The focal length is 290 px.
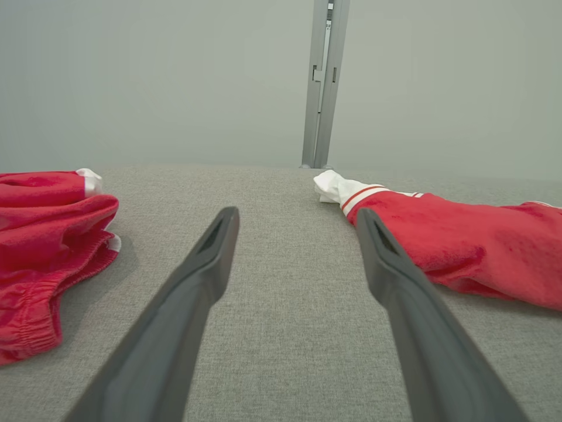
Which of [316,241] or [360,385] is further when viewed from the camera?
[316,241]

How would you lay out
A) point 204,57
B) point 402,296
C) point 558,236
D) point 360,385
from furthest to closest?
point 204,57 > point 558,236 > point 360,385 > point 402,296

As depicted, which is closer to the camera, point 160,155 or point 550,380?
point 550,380

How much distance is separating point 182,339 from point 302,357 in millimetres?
167

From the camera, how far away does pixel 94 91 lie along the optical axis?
69.4 centimetres

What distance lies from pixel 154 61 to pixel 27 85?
32.9 centimetres

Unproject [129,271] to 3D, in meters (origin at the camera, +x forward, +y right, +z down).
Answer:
(0.267, -0.139, 0.055)

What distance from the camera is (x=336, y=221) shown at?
33.8 centimetres

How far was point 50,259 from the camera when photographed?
21.2 centimetres

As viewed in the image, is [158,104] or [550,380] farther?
[158,104]

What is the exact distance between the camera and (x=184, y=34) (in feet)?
2.093

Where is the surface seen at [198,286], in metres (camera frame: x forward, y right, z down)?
(0.072, -0.021, 0.019)

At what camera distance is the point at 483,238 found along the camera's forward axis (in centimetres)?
22.9

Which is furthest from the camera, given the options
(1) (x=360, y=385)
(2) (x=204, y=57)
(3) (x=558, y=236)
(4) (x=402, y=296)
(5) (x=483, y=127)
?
(5) (x=483, y=127)

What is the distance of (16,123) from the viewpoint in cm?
72.7

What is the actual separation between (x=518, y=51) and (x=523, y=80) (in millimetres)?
81

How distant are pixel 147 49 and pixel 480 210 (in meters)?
0.734

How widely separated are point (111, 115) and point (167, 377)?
0.834m

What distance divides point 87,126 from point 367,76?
0.734 m

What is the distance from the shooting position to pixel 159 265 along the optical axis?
274 millimetres

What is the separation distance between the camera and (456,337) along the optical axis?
0.060m

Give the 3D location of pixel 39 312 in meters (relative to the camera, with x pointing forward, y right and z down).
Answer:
(0.184, -0.156, 0.066)

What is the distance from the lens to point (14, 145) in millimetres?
759
